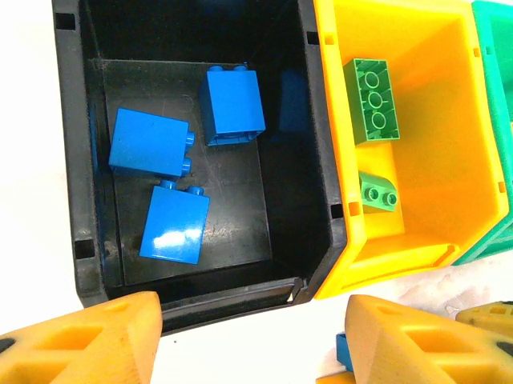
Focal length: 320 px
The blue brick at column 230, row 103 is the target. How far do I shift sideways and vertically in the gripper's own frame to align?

0.6 in to the left, then 1.5 in up.

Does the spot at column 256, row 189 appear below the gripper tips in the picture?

No.

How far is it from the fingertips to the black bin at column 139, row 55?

Approx. 7.0 in.

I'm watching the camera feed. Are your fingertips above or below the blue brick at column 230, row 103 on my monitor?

Below.

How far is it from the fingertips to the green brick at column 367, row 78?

Approx. 8.5 in.

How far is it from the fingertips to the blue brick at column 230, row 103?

Approx. 5.2 in.

